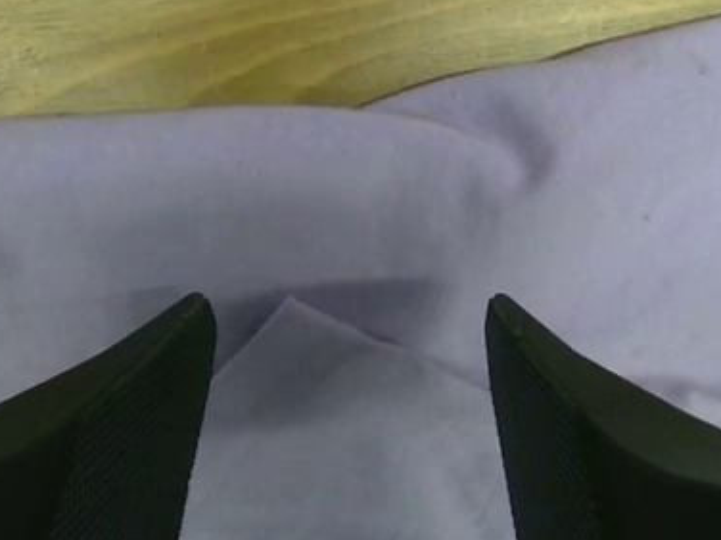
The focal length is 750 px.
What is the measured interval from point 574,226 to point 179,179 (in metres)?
0.093

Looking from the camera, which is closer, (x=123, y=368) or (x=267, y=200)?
(x=123, y=368)

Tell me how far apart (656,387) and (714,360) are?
0.017 metres

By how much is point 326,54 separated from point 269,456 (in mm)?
95

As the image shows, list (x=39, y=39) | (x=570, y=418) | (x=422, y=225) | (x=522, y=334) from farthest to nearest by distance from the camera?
1. (x=422, y=225)
2. (x=39, y=39)
3. (x=522, y=334)
4. (x=570, y=418)

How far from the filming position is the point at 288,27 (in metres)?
0.159

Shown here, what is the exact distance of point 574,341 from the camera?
0.189 meters

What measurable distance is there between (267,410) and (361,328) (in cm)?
2.9

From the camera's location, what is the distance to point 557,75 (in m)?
0.164

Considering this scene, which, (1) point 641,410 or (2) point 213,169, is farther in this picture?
(2) point 213,169

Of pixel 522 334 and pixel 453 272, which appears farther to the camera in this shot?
pixel 453 272

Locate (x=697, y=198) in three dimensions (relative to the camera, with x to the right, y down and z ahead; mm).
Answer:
(84, -18, 184)

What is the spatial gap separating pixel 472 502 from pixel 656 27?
127 millimetres

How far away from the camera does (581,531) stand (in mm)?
79

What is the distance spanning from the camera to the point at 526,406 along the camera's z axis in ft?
0.355

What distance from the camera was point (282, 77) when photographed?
0.531ft

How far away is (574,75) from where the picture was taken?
16.6 centimetres

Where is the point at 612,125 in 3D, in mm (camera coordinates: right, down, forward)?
(59, -34, 173)

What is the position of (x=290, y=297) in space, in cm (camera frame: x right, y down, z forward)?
(-1.6, 0.6, 17.1)

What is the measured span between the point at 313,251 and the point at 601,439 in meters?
0.101

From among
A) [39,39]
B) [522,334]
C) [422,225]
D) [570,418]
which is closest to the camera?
[570,418]

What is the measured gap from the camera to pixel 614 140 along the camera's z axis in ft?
0.571

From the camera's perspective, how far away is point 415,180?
0.549 ft
